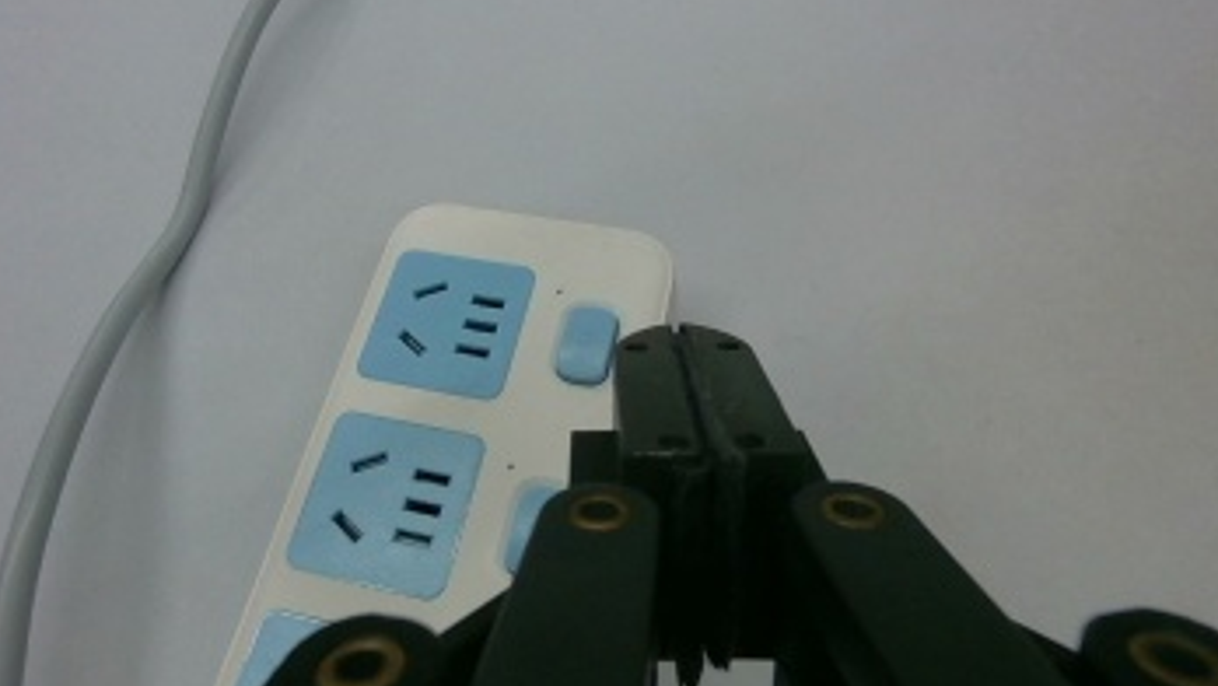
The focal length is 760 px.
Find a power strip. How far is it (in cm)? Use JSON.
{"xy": [509, 295], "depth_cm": 17.7}
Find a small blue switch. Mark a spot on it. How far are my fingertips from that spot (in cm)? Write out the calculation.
Where the fingertips would meet: pixel (681, 387), depth ≈ 11.4 cm
Small blue switch: pixel (593, 327), depth ≈ 17.1 cm
Forward = object depth − fingertip depth = 17.1 − 11.4 = 5.7 cm
Right of the fingertips ≈ -1.5 cm
Down from the fingertips ≈ -1.0 cm
Distance = √(forward² + right² + down²) = √(5.7² + (-1.5)² + (-1.0)²) = 6.0 cm
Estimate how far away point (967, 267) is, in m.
0.206
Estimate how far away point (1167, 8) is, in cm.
24.1
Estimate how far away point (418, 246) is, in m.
0.185
